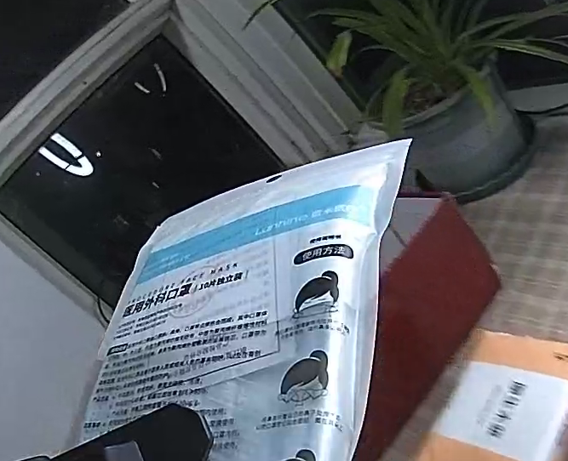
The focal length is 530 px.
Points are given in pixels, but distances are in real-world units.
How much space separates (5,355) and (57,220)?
0.20 m

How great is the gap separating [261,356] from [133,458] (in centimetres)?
4.5

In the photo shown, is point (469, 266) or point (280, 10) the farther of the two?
point (280, 10)

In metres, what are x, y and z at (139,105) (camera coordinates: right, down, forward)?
(-0.207, -0.190, 0.739)

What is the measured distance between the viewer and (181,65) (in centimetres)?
77.5

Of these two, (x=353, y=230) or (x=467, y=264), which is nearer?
(x=353, y=230)

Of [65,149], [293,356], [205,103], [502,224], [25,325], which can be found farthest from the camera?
[205,103]

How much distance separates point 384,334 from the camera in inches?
13.63

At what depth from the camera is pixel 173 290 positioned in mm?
186

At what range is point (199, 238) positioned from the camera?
20.3cm

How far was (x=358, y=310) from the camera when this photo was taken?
0.14 meters

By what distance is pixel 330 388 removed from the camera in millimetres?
124

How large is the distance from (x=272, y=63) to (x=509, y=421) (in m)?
0.63

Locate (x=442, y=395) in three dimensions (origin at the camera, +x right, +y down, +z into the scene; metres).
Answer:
(0.119, 0.118, 0.364)

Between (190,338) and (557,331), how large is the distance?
11.29 inches

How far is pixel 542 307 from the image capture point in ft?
1.19

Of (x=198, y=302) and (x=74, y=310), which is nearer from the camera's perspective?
(x=198, y=302)

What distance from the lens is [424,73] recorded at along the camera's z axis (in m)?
0.49

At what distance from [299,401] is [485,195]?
43.9cm

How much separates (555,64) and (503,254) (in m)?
0.26

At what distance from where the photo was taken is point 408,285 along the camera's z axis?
0.35 metres

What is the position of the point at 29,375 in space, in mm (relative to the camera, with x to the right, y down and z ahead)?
(-321, 168, 587)

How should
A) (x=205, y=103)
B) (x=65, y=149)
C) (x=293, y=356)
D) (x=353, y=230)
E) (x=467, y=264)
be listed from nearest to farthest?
1. (x=293, y=356)
2. (x=353, y=230)
3. (x=467, y=264)
4. (x=65, y=149)
5. (x=205, y=103)
